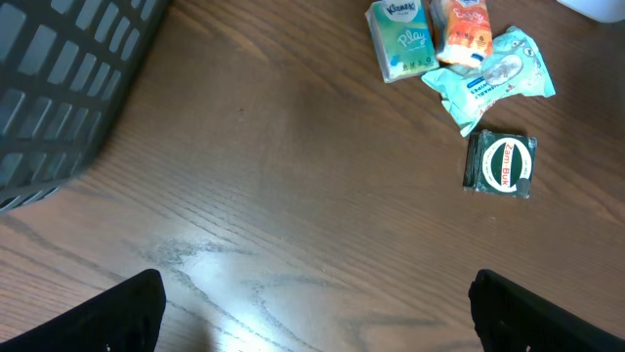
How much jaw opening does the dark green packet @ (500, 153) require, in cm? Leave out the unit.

6.5

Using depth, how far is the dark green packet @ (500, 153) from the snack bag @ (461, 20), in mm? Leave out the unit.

136

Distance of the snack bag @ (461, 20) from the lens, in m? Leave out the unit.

0.288

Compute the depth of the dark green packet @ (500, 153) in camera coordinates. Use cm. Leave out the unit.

32.2

